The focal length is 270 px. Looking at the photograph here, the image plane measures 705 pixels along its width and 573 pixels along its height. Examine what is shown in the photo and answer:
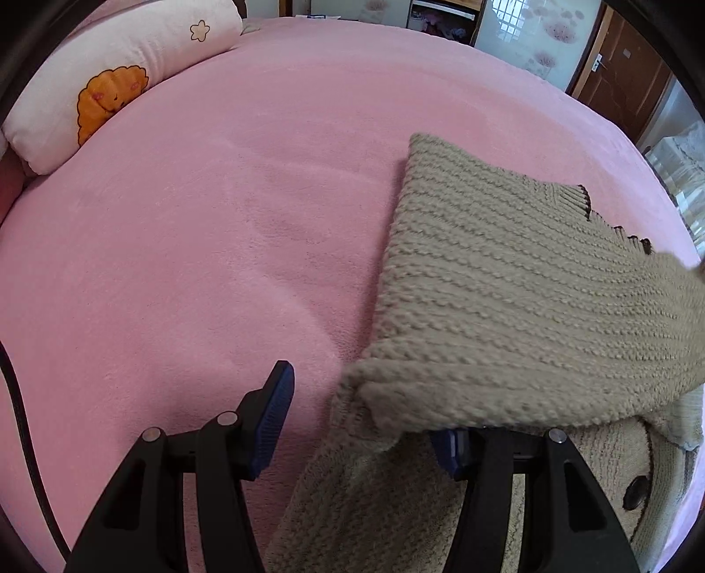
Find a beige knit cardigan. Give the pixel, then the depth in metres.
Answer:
[507, 282], 0.137 metres

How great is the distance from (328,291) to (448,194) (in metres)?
0.101

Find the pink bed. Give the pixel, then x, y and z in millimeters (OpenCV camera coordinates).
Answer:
[198, 229], at (-100, -45, 153)

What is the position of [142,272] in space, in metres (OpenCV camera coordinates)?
(-0.136, -0.017, 0.137)

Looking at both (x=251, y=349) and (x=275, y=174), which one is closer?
(x=251, y=349)

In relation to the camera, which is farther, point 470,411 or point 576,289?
point 576,289

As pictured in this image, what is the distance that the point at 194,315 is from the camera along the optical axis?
0.426 feet

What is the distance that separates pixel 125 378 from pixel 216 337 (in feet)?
0.218

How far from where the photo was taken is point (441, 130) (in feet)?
0.741

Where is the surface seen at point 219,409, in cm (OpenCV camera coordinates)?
(-6.4, 5.3, 11.2)

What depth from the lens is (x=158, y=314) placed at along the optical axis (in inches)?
5.03

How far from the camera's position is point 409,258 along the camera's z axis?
5.27 inches

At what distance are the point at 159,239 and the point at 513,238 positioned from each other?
0.788ft

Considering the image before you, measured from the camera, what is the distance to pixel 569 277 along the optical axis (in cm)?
14.6

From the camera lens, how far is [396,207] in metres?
0.166

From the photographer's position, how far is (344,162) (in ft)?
0.605

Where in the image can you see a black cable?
(21, 419)

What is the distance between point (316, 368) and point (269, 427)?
0.045 meters

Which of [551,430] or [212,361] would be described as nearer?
[551,430]

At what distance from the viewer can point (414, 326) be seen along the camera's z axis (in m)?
0.113

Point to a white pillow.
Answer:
[109,88]
